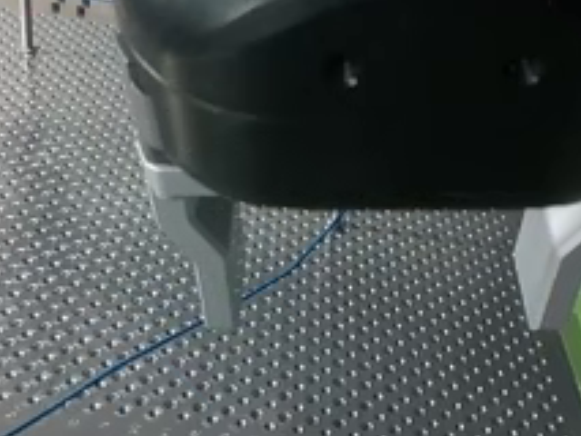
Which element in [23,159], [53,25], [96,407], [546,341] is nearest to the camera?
[96,407]

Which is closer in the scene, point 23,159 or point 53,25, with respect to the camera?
point 23,159

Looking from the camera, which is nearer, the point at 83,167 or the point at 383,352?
the point at 383,352

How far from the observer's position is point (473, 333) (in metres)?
0.686

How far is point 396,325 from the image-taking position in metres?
0.680

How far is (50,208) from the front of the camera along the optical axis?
731 mm

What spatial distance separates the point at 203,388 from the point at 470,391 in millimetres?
206

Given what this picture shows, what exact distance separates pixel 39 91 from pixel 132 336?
1.209 ft

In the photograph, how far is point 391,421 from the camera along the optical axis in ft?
1.948

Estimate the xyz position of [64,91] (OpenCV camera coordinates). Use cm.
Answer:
(-23.6, -13.2, 89.1)

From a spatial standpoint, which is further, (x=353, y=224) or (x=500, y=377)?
(x=353, y=224)

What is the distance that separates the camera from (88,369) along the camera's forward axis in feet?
1.944

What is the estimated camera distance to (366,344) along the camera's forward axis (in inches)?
25.76

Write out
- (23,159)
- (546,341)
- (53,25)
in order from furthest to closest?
(53,25) → (23,159) → (546,341)

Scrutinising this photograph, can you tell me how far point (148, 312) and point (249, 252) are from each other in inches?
4.62

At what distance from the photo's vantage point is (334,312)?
68.0 centimetres

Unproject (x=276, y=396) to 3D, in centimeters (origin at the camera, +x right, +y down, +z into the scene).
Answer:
(-1.0, 13.0, 59.7)

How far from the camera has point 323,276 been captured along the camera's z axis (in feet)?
2.346

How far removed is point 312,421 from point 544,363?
211 millimetres

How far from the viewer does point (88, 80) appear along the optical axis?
36.15 inches

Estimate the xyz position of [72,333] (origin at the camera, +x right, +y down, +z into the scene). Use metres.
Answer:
(-0.162, 0.086, 0.618)

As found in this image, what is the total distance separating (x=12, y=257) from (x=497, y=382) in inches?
15.75

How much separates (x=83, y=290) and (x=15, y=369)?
93 mm
